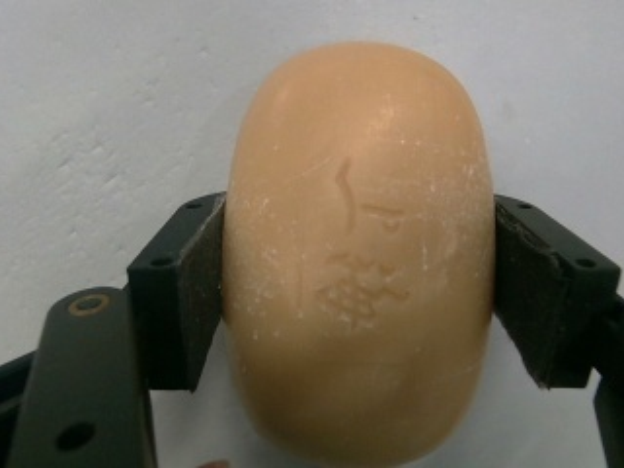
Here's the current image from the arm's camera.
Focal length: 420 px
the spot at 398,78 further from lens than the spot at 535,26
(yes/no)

no

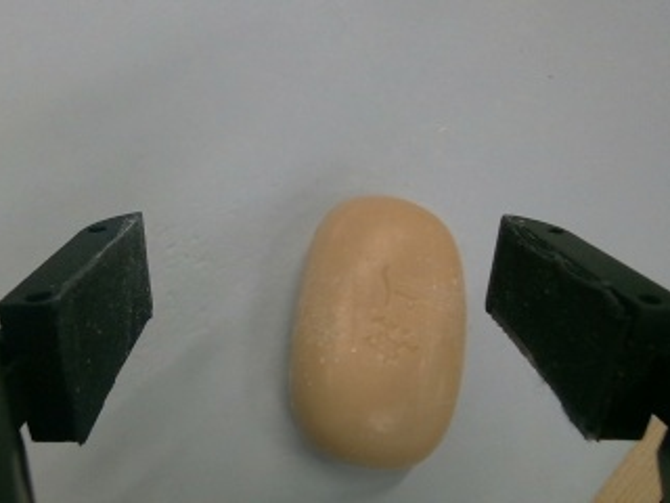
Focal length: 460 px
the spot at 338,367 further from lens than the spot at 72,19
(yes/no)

no

